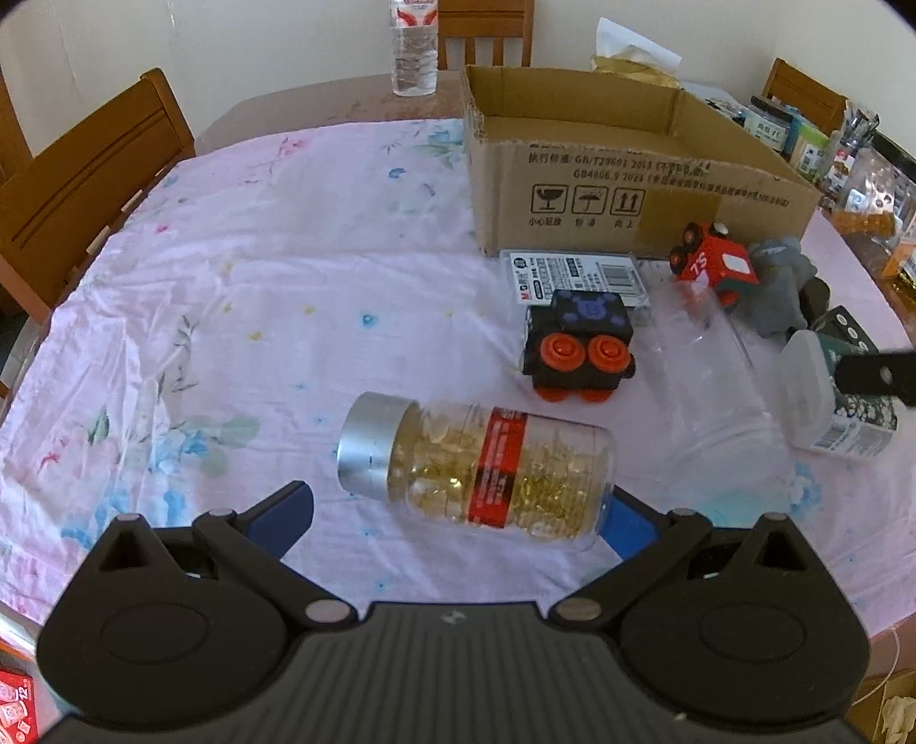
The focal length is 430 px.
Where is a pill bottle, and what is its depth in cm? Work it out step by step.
Pixel: (520, 474)
Edges: (340, 439), (609, 492)
Size in the image = √((609 − 340)² + (492 − 439)²) = 274 px
Actual size ≈ 8.8 cm
Distance = focal length × actual size / size in the image = 430 × 8.8 / 274 = 13.8 cm
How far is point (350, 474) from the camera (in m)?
0.137
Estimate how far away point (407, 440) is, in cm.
13.5
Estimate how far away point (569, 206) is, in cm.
22.0
